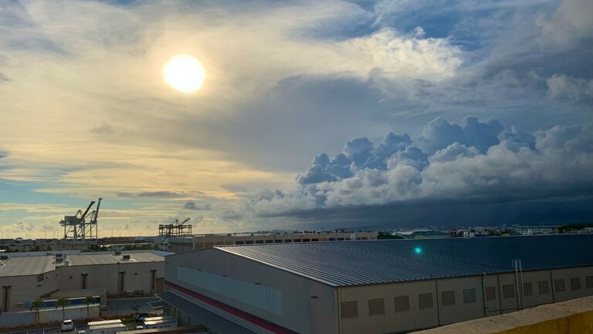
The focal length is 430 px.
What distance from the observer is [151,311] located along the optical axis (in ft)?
226

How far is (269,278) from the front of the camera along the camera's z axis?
3030cm

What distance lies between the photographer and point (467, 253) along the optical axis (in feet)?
142

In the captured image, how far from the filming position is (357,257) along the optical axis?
37.6m

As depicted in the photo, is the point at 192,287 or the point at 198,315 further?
the point at 192,287

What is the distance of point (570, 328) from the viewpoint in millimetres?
4469

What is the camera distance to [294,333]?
1059 inches

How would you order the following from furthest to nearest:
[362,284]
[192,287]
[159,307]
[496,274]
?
[159,307] → [192,287] → [496,274] → [362,284]

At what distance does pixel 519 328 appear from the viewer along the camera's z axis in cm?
404

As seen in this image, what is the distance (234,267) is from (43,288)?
2060 inches

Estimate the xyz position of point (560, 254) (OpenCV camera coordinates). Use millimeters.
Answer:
(28220, 9352, 45875)

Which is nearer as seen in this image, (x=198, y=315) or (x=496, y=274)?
(x=496, y=274)

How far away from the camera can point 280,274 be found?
2903cm

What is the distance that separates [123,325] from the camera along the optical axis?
5038cm

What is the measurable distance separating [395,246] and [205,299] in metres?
21.1

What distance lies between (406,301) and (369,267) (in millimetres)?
5007

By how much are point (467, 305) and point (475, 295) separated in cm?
117

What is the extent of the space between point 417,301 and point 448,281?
11.2 ft

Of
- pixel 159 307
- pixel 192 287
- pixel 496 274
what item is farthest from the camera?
pixel 159 307

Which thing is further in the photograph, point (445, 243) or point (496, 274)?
point (445, 243)

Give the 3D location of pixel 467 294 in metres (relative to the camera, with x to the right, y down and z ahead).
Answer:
(12.23, 9.14, 30.75)

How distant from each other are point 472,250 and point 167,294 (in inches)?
1475

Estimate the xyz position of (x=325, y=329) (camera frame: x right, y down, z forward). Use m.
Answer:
(1.66, 9.31, 24.62)
